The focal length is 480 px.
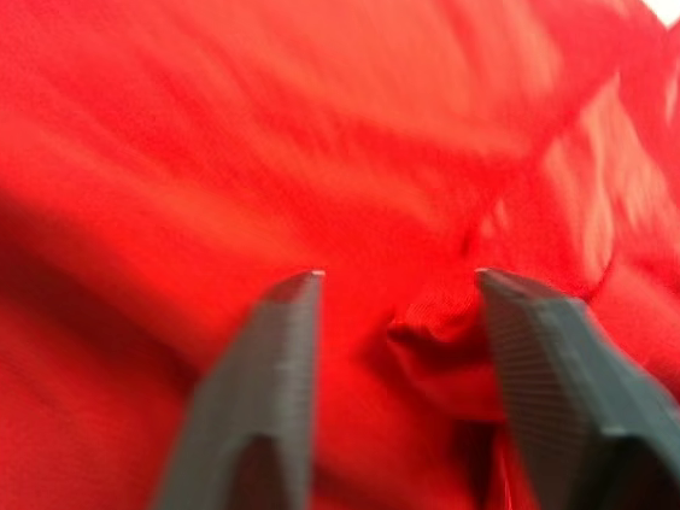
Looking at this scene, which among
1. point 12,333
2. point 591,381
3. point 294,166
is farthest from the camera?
point 294,166

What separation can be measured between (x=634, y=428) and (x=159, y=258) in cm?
8.0

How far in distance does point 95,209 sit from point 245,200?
3.2 centimetres

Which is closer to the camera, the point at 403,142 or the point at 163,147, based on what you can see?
the point at 163,147

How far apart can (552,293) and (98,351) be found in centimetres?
8.2

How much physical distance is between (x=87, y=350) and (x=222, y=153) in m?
0.052

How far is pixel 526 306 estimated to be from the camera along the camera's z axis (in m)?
0.074

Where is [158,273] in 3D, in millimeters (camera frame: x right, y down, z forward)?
(-34, 3, 88)

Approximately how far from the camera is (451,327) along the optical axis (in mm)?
100

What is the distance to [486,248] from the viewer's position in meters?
0.127

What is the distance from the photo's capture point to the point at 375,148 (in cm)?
13.7

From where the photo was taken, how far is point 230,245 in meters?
0.099

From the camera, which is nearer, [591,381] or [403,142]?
[591,381]

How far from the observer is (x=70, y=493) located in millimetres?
84

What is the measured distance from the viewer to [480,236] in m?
0.129

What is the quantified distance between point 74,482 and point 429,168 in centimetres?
11.1

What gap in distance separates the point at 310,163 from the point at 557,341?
78 millimetres

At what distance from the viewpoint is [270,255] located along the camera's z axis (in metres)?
0.104

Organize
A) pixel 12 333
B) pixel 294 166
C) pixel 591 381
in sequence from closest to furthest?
pixel 591 381 < pixel 12 333 < pixel 294 166

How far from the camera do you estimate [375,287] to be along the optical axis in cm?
11.3

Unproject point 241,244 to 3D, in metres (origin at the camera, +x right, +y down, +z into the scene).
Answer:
(-0.021, -0.002, 0.101)

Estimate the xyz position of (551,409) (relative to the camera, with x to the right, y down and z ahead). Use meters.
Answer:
(0.029, 0.022, 0.066)

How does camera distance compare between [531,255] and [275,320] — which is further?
[531,255]
